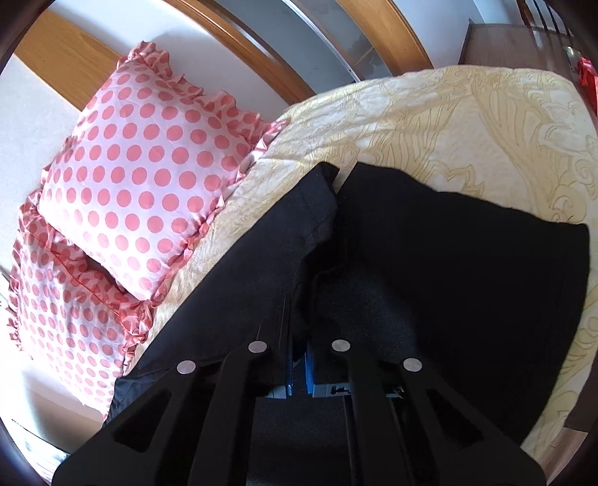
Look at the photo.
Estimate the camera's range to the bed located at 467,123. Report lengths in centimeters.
11.8 cm

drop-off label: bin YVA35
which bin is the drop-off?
YVA35

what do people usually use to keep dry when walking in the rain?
An umbrella or raincoat

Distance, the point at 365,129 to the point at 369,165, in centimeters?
6.8 cm

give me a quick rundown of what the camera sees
A dark gripper reaches in from the bottom toward a black piece of clothing spread on a cream patterned cover. Two ruffled cushions sit on the left, and there's wood trim along the top.

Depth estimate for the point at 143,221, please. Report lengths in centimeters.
30.8 cm

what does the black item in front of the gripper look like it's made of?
It looks like soft woven fabric.

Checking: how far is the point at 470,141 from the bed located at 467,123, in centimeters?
2.2 cm

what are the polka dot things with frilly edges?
Pillows or cushions

